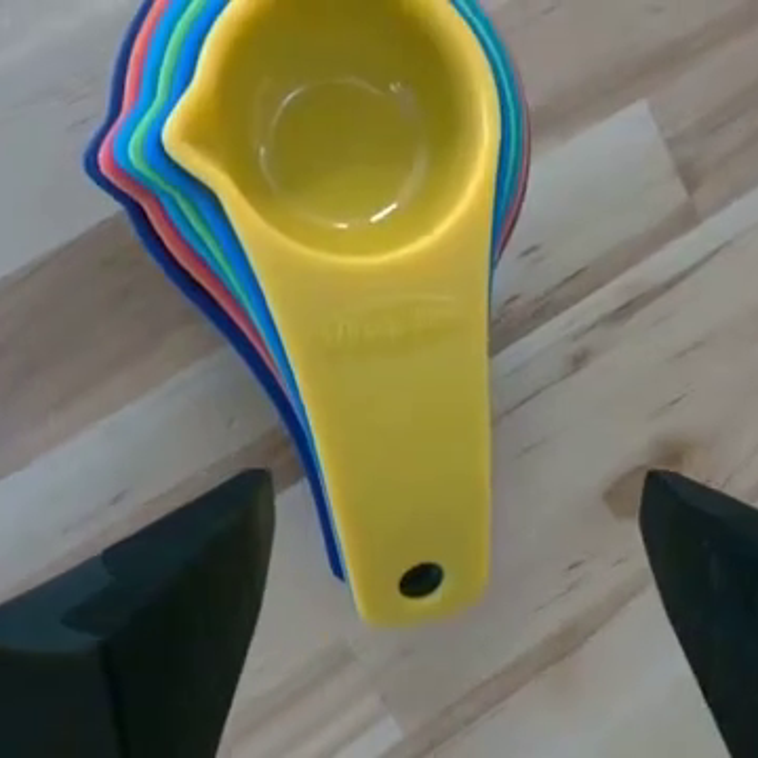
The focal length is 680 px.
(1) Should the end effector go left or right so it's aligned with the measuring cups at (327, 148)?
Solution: Left.
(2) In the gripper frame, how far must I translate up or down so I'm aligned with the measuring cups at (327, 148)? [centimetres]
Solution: Up 5.3 cm.
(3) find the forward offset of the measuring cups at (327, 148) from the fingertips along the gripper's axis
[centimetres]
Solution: 4.0 cm.
